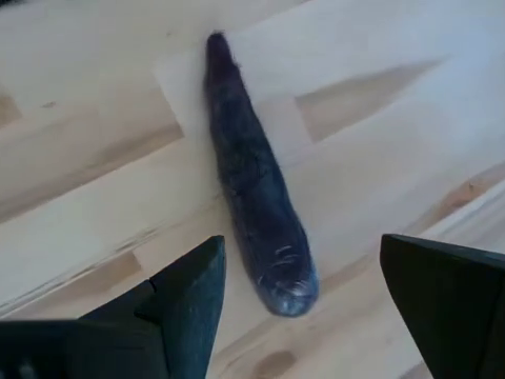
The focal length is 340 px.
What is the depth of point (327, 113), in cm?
22.1
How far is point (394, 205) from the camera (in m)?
0.24
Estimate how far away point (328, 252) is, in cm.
22.9
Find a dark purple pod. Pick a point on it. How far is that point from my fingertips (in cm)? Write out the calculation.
Where the fingertips would meet: at (306, 247), depth ≈ 10.9 cm
Dark purple pod: at (251, 179), depth ≈ 18.0 cm
Ahead = object depth − fingertip depth = 18.0 − 10.9 = 7.1 cm
Right of the fingertips ≈ -2.2 cm
Down from the fingertips ≈ -2.4 cm
Total distance = √(ahead² + right² + down²) = √(7.1² + (-2.2)² + (-2.4)²) = 7.8 cm
